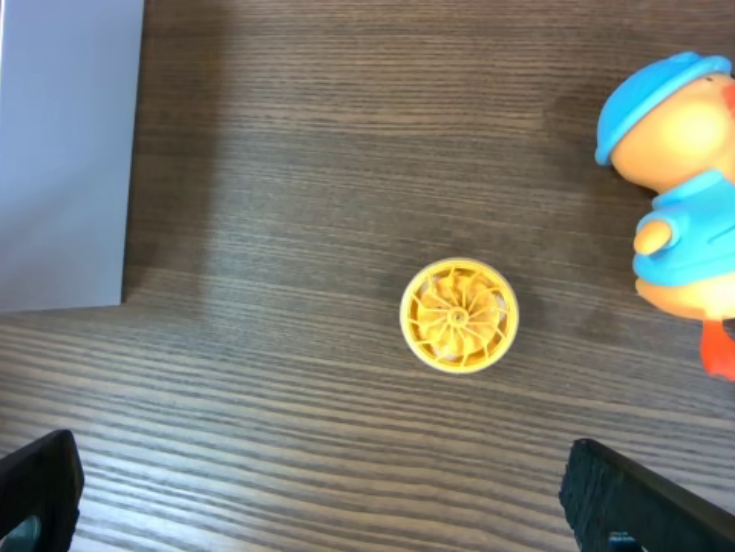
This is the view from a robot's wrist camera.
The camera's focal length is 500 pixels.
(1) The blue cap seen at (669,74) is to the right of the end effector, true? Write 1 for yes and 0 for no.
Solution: 1
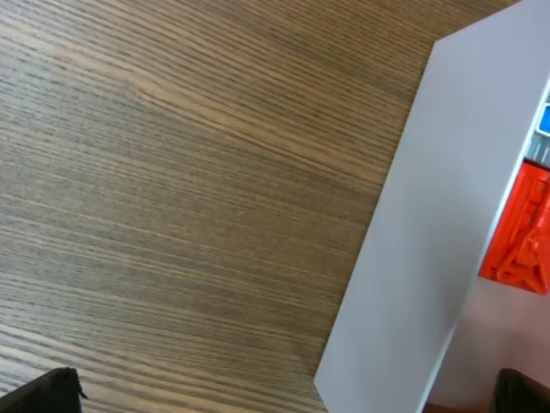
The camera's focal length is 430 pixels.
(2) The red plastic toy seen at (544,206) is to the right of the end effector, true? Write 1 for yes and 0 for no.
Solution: 1
